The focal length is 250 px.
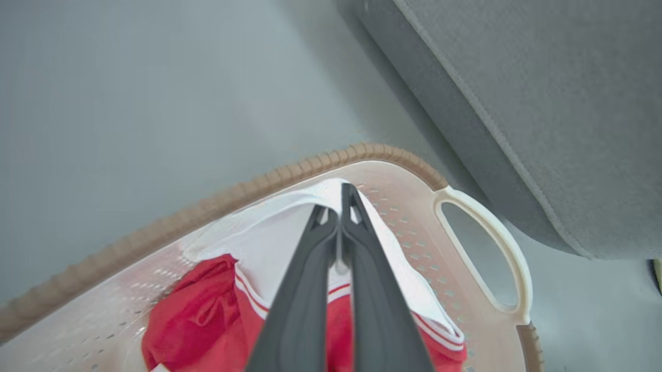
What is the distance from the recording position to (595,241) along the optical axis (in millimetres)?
242

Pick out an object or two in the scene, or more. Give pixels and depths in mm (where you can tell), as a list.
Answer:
- basket (414,242): 210 mm
- clothing (196,310)
- seat (542,103): 231 mm

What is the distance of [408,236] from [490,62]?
193 mm

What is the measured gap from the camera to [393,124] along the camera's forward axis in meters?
0.349

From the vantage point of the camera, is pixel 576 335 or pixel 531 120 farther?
pixel 576 335

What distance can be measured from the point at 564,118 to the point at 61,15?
455 millimetres

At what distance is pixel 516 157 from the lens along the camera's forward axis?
266mm

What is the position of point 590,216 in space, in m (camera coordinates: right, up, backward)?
(0.257, -0.038, -0.237)

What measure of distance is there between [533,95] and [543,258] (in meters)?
0.283

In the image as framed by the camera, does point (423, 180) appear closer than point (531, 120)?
Yes

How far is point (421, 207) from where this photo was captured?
0.636ft

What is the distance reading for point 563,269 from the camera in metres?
0.392

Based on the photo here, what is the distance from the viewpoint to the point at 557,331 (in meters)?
0.339

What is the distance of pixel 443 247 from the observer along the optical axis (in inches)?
7.74

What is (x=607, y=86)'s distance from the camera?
0.195m

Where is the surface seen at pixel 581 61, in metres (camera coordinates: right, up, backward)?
(0.211, 0.098, -0.201)

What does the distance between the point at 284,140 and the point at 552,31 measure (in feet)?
0.856

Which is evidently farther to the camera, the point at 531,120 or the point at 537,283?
the point at 537,283
